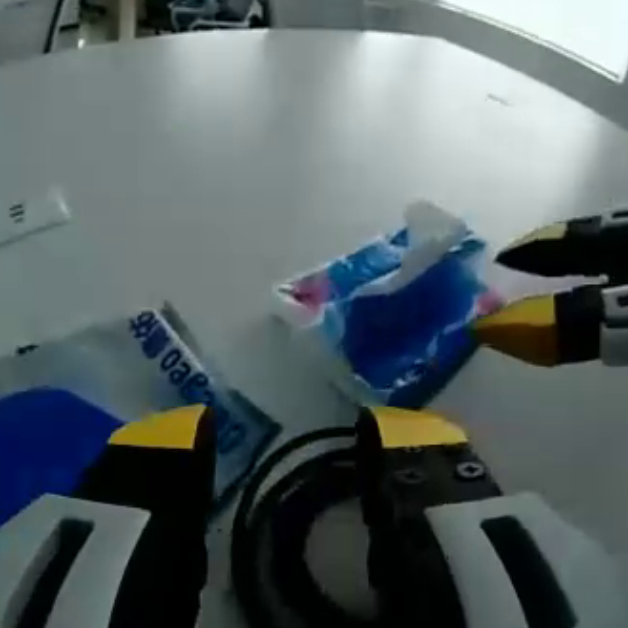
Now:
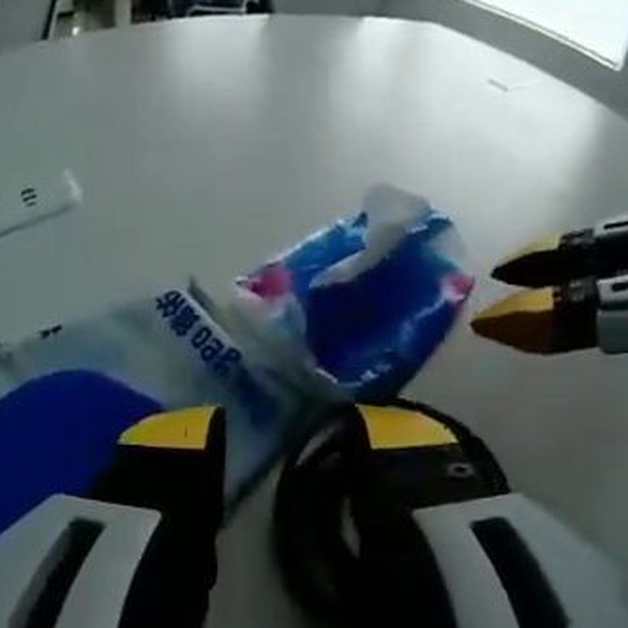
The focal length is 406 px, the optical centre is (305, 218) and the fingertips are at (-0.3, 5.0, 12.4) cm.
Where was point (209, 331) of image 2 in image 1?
[178, 354]
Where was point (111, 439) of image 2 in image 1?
[84, 454]
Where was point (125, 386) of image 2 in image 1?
[95, 405]
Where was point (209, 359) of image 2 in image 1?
[176, 382]
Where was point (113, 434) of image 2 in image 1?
[88, 447]
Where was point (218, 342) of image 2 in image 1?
[186, 366]
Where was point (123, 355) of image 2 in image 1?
[94, 375]
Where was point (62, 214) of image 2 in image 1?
[49, 231]
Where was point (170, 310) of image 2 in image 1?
[143, 331]
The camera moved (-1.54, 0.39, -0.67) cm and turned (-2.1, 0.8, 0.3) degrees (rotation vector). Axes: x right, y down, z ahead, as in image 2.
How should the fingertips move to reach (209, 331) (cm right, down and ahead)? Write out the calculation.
Same point in image 1: (178, 354)
Lens distortion: too large to triangulate
Depth ≈ 19.5 cm
Right of the camera ≈ -4.8 cm
Down from the camera ≈ 5.7 cm
From the fingertips = (right, down, depth) − fingertips = (-4.8, 5.7, 19.5) − (-0.3, 5.0, 12.4) = (-4.5, 0.7, 7.1) cm
Would the fingertips close on that exact spot? no
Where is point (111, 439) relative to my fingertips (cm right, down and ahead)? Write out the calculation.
Same point in image 1: (84, 454)
Lens distortion: too large to triangulate
Depth ≈ 14.7 cm
Right of the camera ≈ -8.7 cm
Down from the camera ≈ 9.9 cm
From the fingertips = (right, down, depth) − fingertips = (-8.7, 9.9, 14.7) − (-0.3, 5.0, 12.4) = (-8.4, 4.9, 2.3) cm
Would the fingertips close on that exact spot? no
